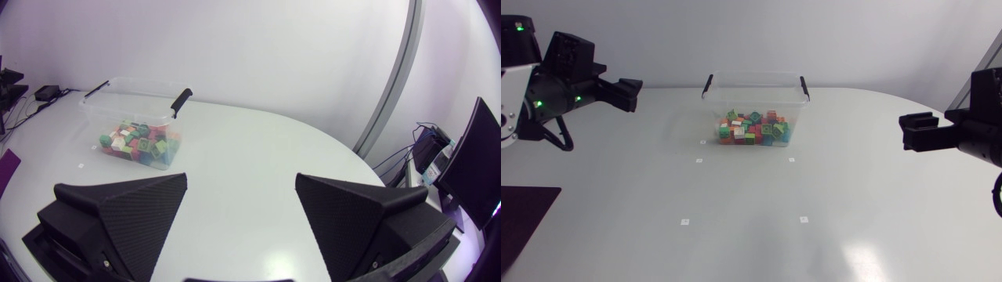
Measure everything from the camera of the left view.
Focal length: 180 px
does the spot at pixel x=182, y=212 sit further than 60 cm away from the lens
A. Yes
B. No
B.
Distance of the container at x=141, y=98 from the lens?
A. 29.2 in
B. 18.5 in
B.
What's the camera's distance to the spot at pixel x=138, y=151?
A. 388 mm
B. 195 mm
A.
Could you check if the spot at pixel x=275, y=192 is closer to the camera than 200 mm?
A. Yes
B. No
B.
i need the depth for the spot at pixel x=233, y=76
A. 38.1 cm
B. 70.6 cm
B.
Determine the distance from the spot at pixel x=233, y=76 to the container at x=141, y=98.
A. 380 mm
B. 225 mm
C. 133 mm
A.
